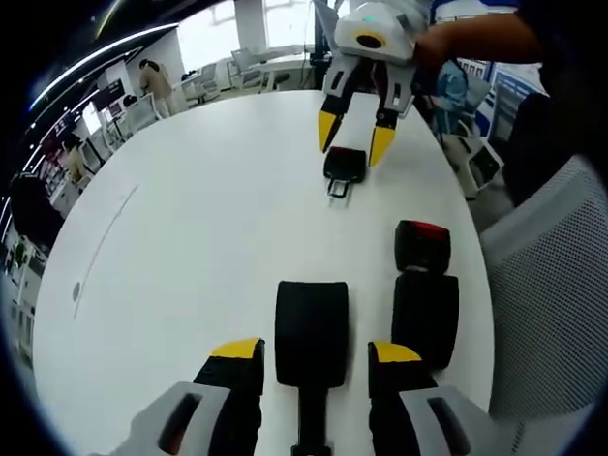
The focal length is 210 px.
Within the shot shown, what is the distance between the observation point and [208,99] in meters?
2.825

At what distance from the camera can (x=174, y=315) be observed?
0.512 ft

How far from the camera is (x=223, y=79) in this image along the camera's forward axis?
2800 millimetres

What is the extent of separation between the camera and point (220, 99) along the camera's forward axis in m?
2.613

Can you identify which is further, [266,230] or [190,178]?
[190,178]

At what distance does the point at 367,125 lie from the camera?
327 millimetres

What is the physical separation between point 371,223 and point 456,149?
2.197m

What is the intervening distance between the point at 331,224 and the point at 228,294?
119 millimetres

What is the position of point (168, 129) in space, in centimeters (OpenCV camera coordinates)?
(-40.0, -29.8, 45.8)

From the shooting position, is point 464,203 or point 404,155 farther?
point 404,155

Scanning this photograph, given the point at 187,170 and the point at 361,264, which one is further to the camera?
the point at 187,170

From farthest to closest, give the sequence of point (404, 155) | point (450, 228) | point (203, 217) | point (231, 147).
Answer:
point (231, 147)
point (404, 155)
point (203, 217)
point (450, 228)

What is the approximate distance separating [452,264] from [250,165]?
0.919 ft

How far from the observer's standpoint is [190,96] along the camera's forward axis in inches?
105.06

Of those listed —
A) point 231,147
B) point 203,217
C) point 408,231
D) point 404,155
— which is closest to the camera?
point 408,231

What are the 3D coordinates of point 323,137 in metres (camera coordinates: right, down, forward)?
(0.023, -0.109, 0.229)

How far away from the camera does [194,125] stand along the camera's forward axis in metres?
0.426

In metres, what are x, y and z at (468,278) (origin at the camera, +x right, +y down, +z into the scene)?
(0.165, 0.048, 0.152)

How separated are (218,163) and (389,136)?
24.5 centimetres

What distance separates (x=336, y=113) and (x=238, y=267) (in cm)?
19.9

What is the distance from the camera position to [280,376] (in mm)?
110

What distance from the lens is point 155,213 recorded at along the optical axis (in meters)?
0.241
